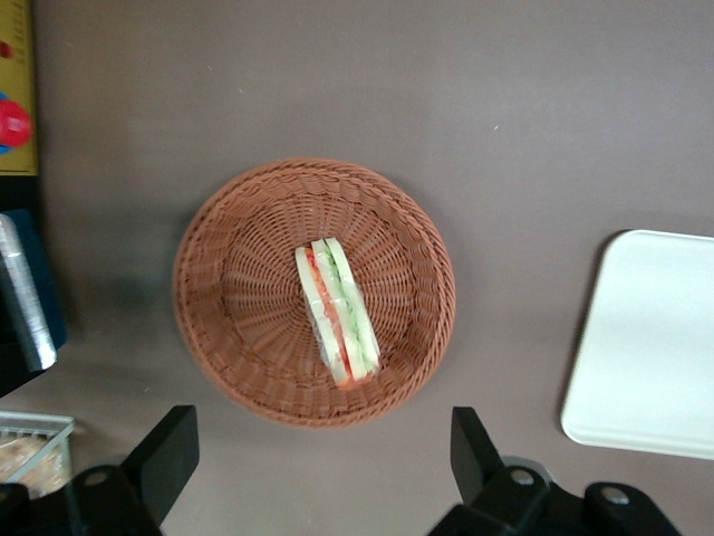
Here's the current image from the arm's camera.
Before grasping the basket at pixel (x=224, y=239), should you move the gripper right? Yes or no?
No
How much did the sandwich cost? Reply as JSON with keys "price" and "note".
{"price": null, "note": "can't tell the price from the photo"}
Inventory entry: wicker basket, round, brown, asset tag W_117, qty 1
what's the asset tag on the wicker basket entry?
The asset tag is W_117.
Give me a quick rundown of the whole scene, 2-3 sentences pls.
A round brown woven basket sits on a grey surface with a wrapped sandwich inside it. A white rounded-corner tray is on the right, and on the left there are a yellow item with a red round part, a dark blue and silvery item, and part of a white container. Two black gripper fingers come in from the bottom edge.
What's the along-axis gap between the gripper tips and the basket at pixel (x=224, y=239)?
~0.32 m
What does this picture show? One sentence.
It's a top-down view of a wrapped sandwich in a round wicker basket on a grey surface, with a white tray to the right, a few items at the left edge and black gripper parts at the bottom.
